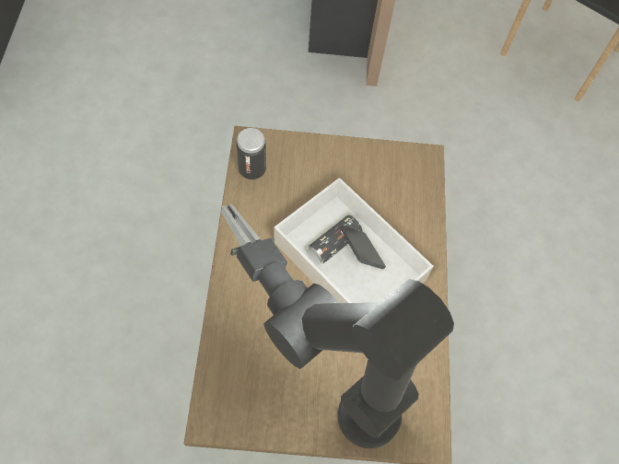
depth to the phone at pixel (362, 248):
1.43 m.
depth to the can at pixel (332, 240):
1.48 m.
depth to the spot at pixel (382, 291):
1.49 m.
depth to the jar at pixel (251, 153):
1.51 m.
